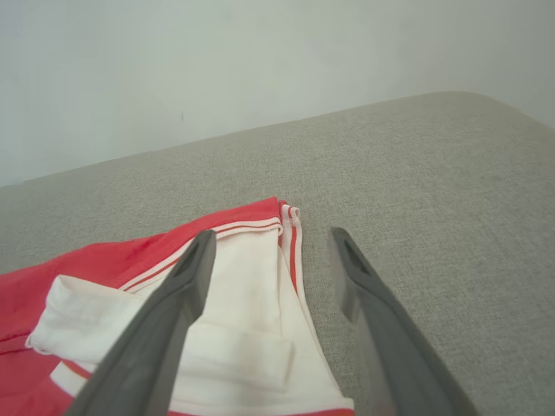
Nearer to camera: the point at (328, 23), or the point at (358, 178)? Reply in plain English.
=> For the point at (328, 23) versus the point at (358, 178), closer to the camera is the point at (358, 178).
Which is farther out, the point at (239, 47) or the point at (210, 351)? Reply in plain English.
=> Between the point at (239, 47) and the point at (210, 351), the one lying at greater depth is the point at (239, 47).
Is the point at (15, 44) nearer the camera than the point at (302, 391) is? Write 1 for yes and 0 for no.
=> 0
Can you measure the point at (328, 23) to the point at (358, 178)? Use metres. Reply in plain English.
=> As the crow flies, the point at (328, 23) to the point at (358, 178) is 0.362 metres.
